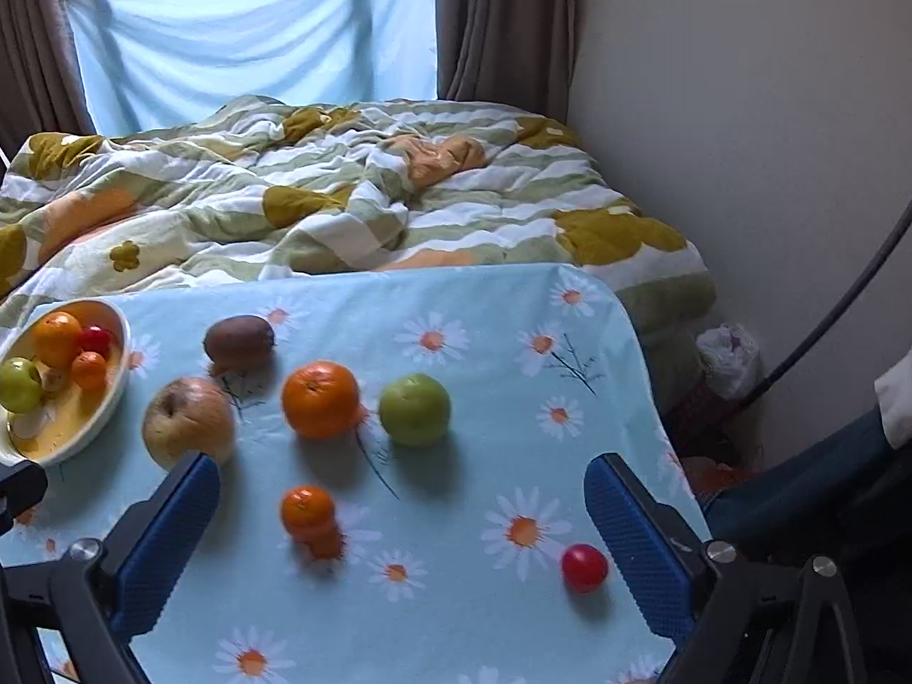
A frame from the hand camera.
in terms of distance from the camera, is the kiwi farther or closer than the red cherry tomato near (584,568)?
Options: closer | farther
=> farther
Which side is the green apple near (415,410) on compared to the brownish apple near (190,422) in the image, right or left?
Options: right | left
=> right
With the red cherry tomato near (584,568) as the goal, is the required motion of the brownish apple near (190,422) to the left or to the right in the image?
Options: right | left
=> right
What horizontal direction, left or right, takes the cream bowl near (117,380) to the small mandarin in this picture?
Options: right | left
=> right
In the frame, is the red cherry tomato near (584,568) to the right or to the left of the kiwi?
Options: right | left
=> right
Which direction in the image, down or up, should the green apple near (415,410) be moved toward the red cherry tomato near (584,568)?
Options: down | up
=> down
